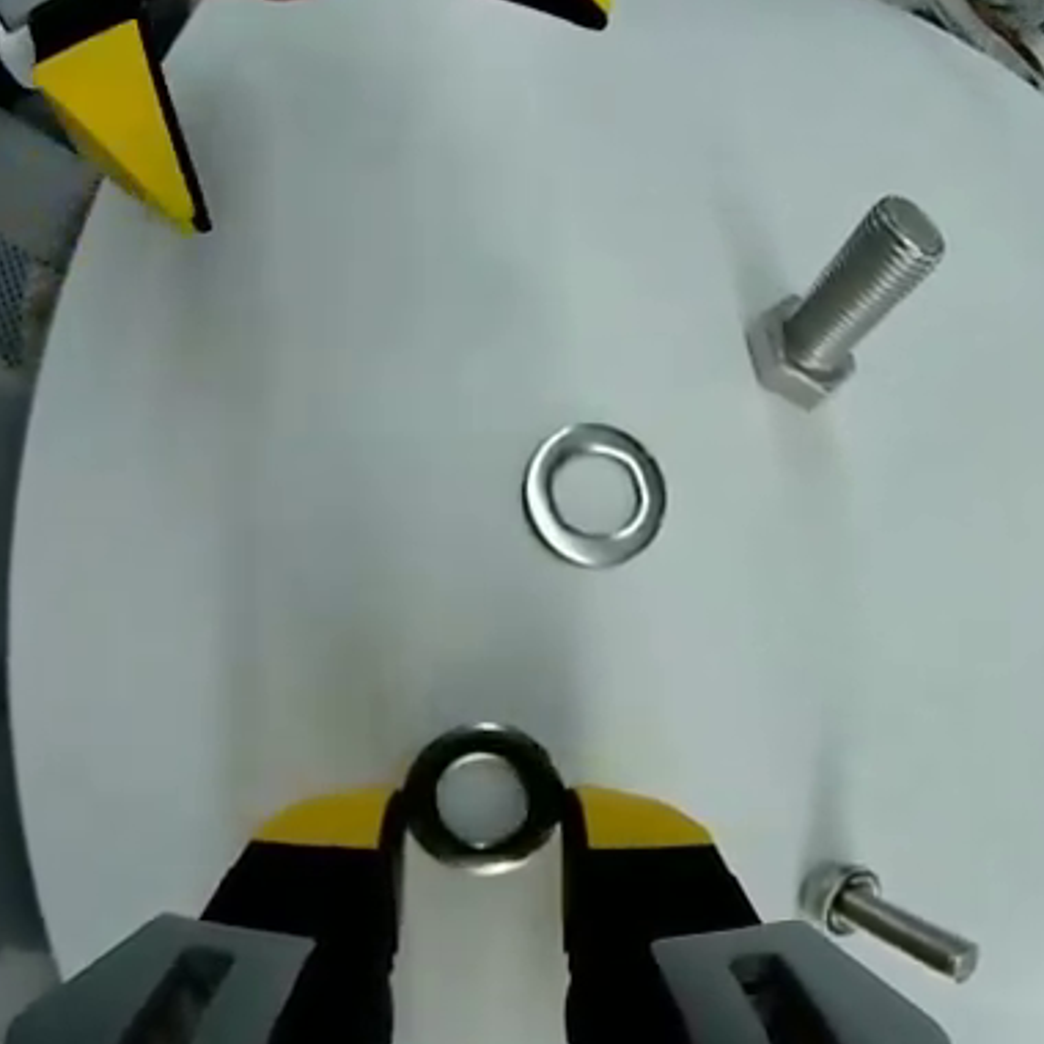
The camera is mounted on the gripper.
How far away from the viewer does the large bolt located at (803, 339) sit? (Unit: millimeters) The large bolt located at (803, 339) sits about 128mm away.
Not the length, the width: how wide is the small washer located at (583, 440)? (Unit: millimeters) That'd be about 35mm.
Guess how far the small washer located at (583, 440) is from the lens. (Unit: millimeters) Roughly 142mm.
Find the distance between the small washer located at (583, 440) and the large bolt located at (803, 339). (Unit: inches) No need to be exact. Close to 3in.
